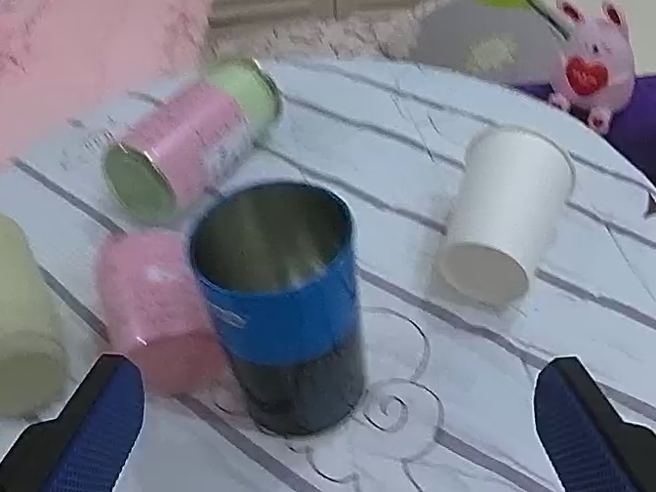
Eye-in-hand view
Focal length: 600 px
If this photo were flipped vertically, which side of the small pink cup near (159, 325) would the blue metal cup near (273, 260) appear on, right or left? Return JSON.
Answer: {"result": "right"}
Suppose the frame gets spun around a half turn. Would the blue metal cup near (273, 260) then be to the left or right of the small pink cup near (159, 325)? Return JSON.
Answer: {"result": "left"}
